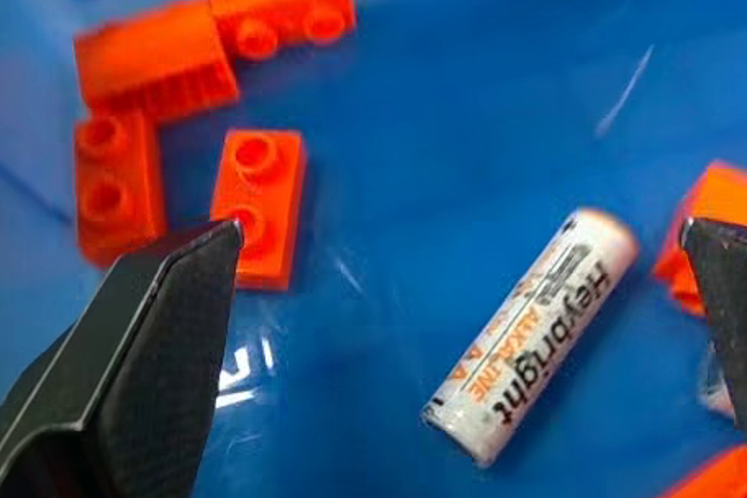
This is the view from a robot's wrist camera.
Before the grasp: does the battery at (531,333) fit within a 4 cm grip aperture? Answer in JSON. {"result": true}
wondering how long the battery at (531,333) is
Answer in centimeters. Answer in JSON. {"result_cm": 5.2}
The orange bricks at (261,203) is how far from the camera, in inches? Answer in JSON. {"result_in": 5.3}
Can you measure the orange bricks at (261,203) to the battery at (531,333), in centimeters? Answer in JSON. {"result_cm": 5.9}
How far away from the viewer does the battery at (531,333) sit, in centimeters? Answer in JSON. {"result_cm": 11.8}
